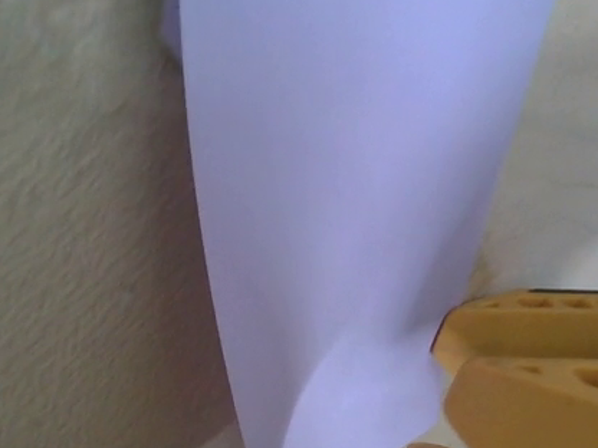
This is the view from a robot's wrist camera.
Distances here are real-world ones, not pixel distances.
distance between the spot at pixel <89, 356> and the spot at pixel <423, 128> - 7 centimetres
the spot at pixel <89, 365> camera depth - 8 centimetres
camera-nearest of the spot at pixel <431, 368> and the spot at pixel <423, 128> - the spot at pixel <423, 128>
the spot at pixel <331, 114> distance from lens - 9 centimetres
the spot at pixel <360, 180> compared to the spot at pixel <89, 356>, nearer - the spot at pixel <89, 356>
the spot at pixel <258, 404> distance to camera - 10 centimetres
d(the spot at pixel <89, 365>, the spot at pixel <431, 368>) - 10 centimetres
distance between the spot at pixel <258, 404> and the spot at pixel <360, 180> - 5 centimetres
